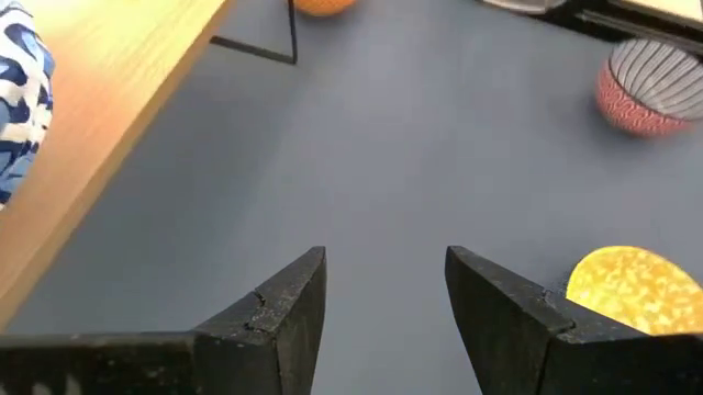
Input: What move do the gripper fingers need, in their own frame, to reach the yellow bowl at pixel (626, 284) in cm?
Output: Right: 21.6 centimetres, down: 11.0 centimetres, forward: 15.6 centimetres
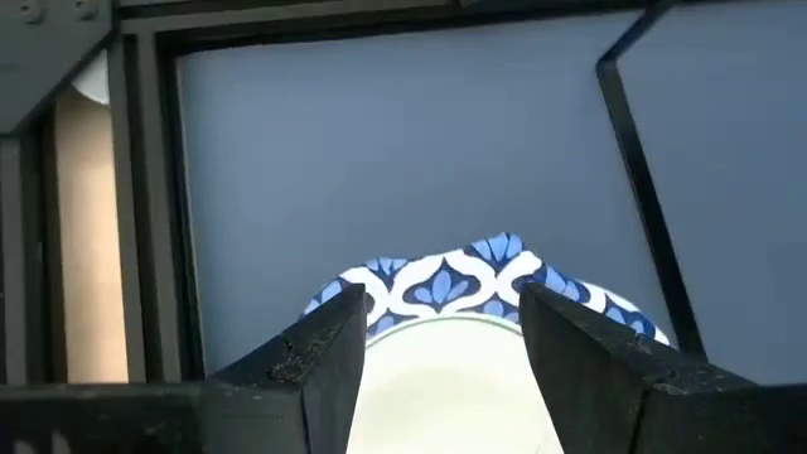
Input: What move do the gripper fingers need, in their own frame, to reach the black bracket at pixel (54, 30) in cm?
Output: Left: 18.4 centimetres, up: 8.0 centimetres, forward: 12.4 centimetres
